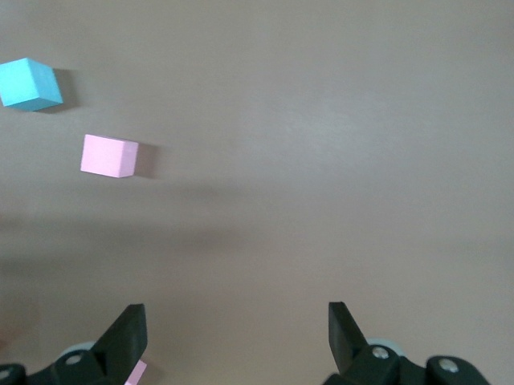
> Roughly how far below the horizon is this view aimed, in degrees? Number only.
83
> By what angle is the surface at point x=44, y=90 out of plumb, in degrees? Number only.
1
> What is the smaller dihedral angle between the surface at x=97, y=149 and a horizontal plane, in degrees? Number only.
1
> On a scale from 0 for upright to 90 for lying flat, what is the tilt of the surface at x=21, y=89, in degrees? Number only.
88
